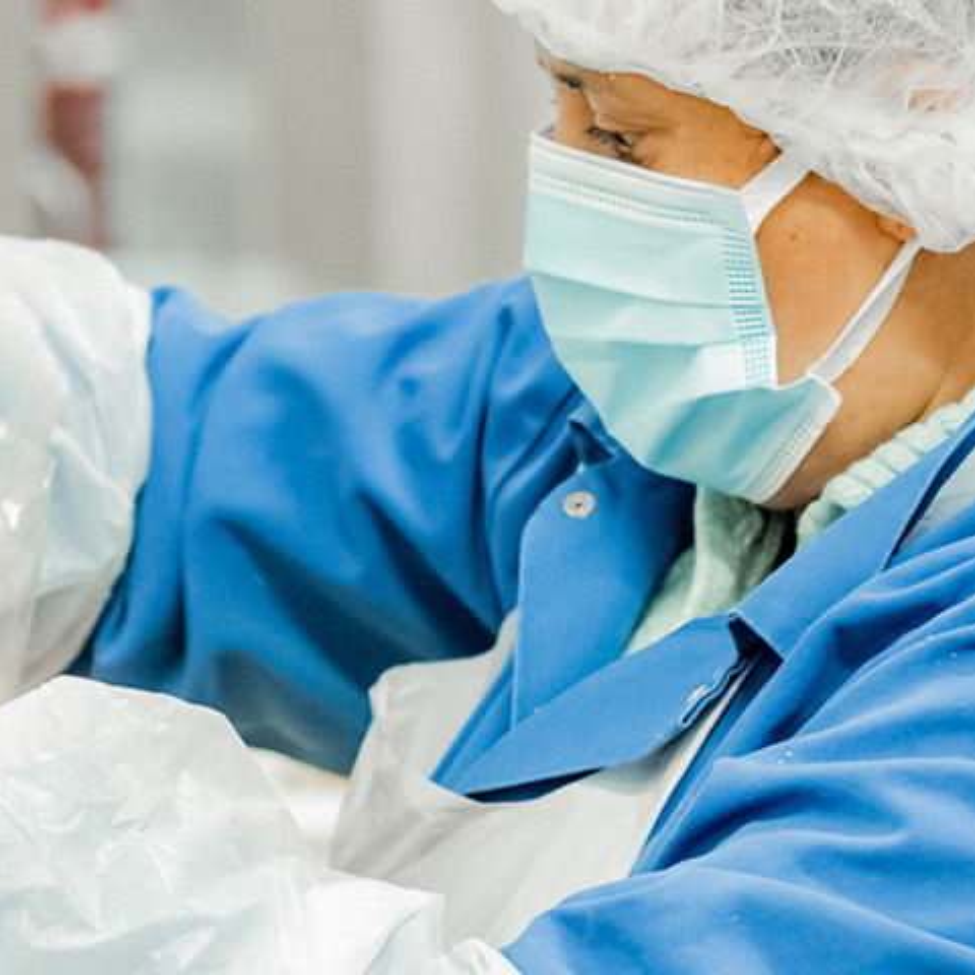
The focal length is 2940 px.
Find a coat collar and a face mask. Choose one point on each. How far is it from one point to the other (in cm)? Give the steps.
Coat collar: at (768, 616), depth ≈ 91.5 cm
Face mask: at (679, 317), depth ≈ 94.0 cm
Offset in the image plane ≈ 9.7 cm
Depth offset = 94.0 − 91.5 = 2.5 cm
Distance = √(offset in the image plane² + depth offset²) = √(9.7² + 2.5²) = 10.0 cm
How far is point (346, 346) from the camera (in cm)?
111.3
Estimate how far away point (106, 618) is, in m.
1.125
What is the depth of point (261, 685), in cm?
114.9
